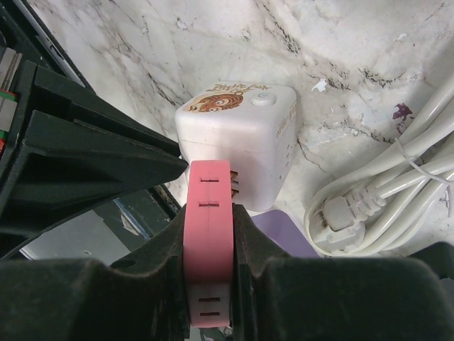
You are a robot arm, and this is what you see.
From the tips of the fingers, how far forward along the approach axis is the white cube socket? (in cm) 1.9
Figure out whether the white cube socket lies left or right of the hand. right
Give me the fingertip distance to the pink socket block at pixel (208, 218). (in cm) 5.1
